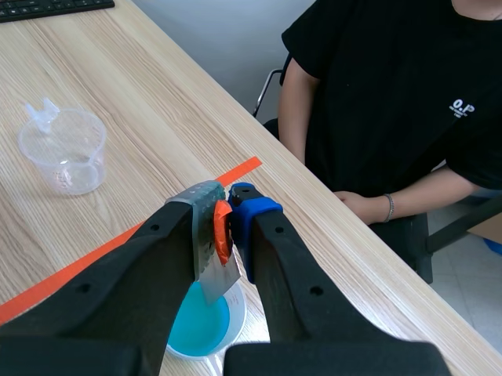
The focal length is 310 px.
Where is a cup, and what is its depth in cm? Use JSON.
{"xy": [61, 140], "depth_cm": 42.9}
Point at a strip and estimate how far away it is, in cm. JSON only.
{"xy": [48, 286], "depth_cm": 35.5}
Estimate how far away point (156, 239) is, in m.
0.08
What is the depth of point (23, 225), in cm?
38.5
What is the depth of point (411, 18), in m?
0.52
